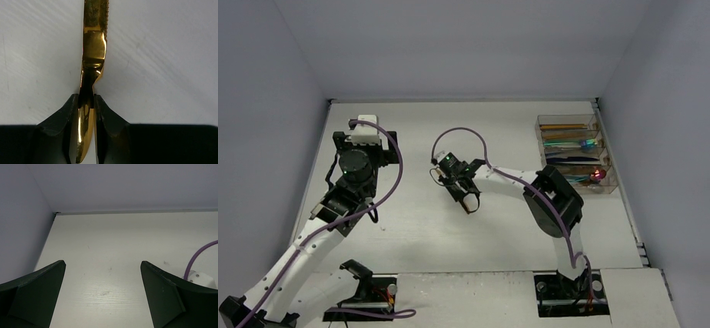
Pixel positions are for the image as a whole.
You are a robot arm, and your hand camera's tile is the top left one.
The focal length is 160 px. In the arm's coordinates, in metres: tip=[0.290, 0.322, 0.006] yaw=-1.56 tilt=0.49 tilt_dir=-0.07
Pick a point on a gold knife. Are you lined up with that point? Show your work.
Gold knife: at (95, 46)
Going straight down, the gripper lands at: (85, 98)
Gap right in the picture ≈ 0.008 m
Gap up in the picture ≈ 0.049 m
Picture right, in the arm's axes = (cos(yaw), sin(yaw)) = (cos(-1.56), sin(-1.56)) = (0.011, -1.000)
Picture up, in the arm's axes = (-sin(yaw), cos(yaw)) = (1.000, 0.011)
Move = gap right * picture right + gap up * picture up = 0.008 * (0.011, -1.000) + 0.049 * (1.000, 0.011) = (0.049, -0.007) m
New position = tip + move = (0.290, 0.322) + (0.049, -0.007) = (0.339, 0.315) m
Length of the move = sqrt(0.049^2 + (-0.007)^2) = 0.049 m
Lined up (within 0.02 m)? 0.049 >= 0.02, so no
